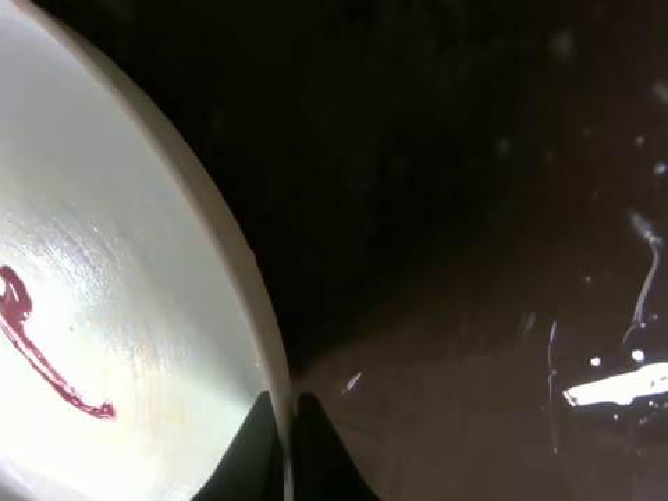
Depth reading at the spot at (574, 92)? [centimetres] Reply in plain English.
Somewhere near 6.5 centimetres.

Would you say the spot at (362, 117) lies more than 10 centimetres from where the camera is?
no

From where this photo was taken, how far away is the spot at (344, 409)? [centimetres] Reply in plain English.
It's 10.6 centimetres away.

